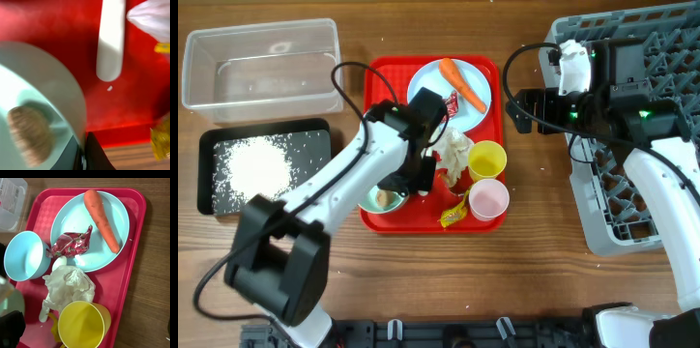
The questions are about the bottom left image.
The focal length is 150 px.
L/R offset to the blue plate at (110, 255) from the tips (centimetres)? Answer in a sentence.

My estimate is 3.1cm to the right.

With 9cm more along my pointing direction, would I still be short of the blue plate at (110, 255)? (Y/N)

Y

